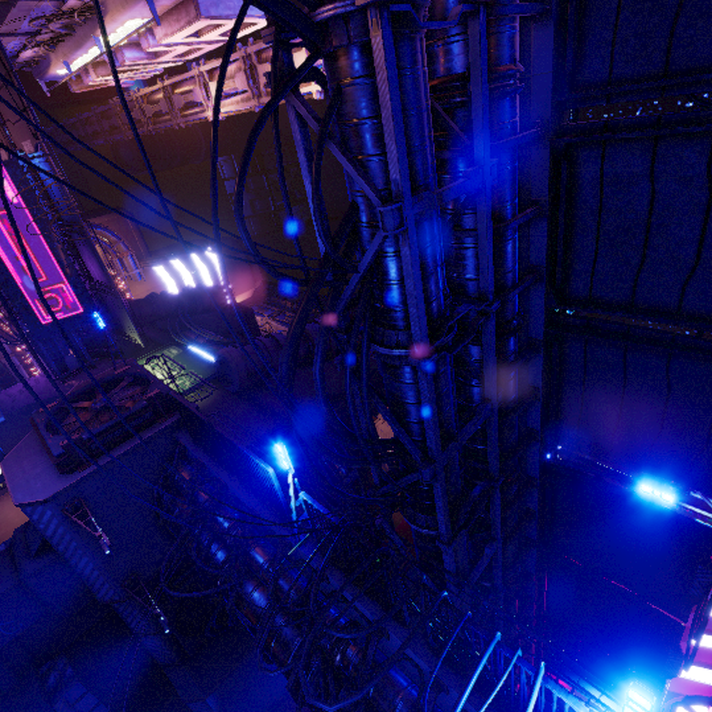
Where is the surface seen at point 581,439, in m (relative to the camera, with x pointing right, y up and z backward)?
(6.34, -2.29, -11.78)

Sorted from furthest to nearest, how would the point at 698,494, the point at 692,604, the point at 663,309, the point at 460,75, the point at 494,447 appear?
the point at 698,494 → the point at 692,604 → the point at 494,447 → the point at 663,309 → the point at 460,75

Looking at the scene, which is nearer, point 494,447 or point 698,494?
point 494,447

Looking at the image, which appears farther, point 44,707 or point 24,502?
point 44,707

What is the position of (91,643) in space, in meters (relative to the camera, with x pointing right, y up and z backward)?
(-11.45, -12.45, -19.53)

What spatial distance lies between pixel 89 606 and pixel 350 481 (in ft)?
48.5

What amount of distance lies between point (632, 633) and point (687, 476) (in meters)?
7.70

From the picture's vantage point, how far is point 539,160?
8.34 metres

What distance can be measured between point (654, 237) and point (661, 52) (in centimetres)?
320

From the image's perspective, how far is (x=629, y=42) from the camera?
22.5ft

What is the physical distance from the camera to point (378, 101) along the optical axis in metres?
5.54

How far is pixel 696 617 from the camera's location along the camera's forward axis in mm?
10756

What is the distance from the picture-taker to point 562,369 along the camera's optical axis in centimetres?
1098

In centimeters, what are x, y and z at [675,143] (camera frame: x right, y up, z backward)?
(570, 380, -714)

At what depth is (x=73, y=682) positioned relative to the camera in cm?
1740

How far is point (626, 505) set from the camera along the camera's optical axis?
11.9 metres

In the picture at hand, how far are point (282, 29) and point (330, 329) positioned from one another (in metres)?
4.49

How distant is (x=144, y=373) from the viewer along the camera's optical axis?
59.7ft

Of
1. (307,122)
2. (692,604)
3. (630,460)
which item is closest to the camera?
(307,122)

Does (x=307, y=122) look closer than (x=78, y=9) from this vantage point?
Yes

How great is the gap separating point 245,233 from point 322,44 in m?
2.73

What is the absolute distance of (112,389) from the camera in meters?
18.6

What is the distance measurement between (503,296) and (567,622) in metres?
14.8
